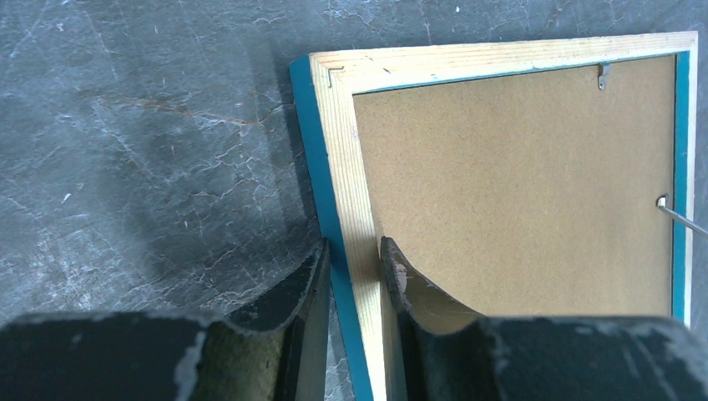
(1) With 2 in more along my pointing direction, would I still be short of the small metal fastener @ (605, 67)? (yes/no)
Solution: yes
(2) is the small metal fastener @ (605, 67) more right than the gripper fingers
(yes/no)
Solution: yes
